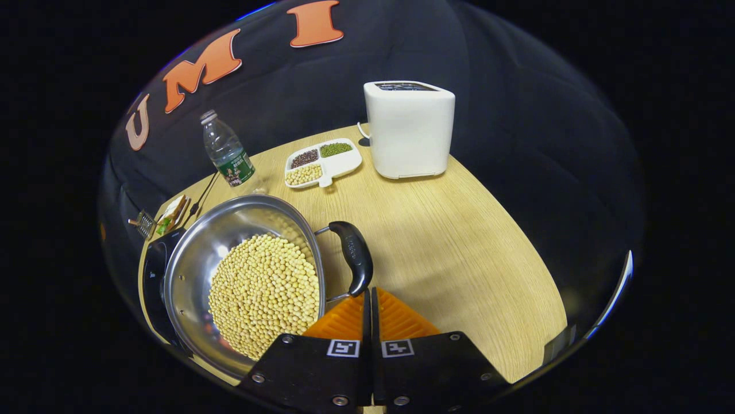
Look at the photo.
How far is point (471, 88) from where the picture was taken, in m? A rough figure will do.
That's 0.44 m.

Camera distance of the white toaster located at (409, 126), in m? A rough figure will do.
Its depth is about 0.21 m.

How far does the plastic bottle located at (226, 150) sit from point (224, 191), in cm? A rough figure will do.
Roughly 22 cm.

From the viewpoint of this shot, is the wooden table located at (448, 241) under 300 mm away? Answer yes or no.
Yes.

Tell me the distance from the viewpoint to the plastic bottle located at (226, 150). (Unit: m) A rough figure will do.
Estimated at 0.22 m.

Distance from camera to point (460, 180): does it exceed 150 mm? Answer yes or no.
Yes.

